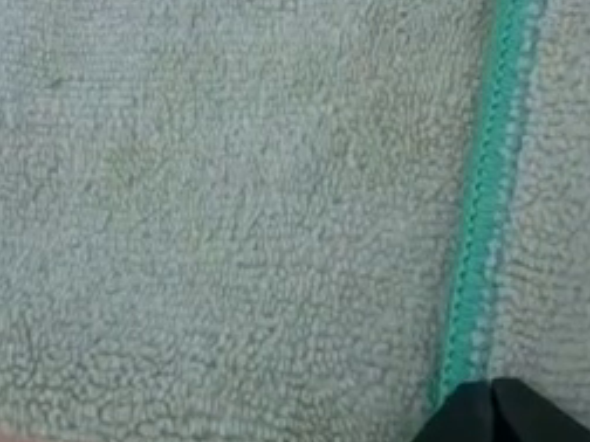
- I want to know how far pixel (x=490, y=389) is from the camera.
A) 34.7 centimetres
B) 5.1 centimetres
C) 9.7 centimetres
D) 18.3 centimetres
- C
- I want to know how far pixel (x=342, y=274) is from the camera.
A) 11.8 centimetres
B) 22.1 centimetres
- A
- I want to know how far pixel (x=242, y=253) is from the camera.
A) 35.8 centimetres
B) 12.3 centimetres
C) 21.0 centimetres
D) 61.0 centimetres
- B
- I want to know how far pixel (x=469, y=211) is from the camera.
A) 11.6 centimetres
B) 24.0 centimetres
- A
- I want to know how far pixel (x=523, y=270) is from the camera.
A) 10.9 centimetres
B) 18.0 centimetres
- A
